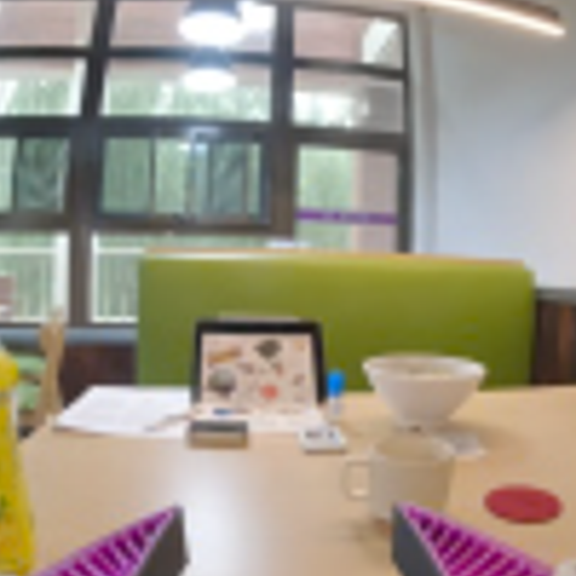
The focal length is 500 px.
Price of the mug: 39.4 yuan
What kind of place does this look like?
It looks like an indoor seating area, such as a café or a break room, beside large windows.

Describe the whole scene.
A pale table holds a white bowl, a light-coloured mug, a red disc, some papers and a dark-framed, screen-like object showing pictures. Behind it are a green padded bench back and large dark-framed windows with greenery outside. Two purple and dark gripper fingers reach in from the bottom, and part of something yellow shows at the left edge.

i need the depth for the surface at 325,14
Roughly 3.30 m

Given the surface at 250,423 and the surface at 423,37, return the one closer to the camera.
The surface at 250,423

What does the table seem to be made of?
The table seems to be made of light-coloured wood or a wood-look laminate.

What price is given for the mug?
39.4 yuan

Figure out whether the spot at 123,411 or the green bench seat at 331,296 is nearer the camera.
The spot at 123,411

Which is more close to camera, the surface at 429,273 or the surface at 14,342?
The surface at 429,273

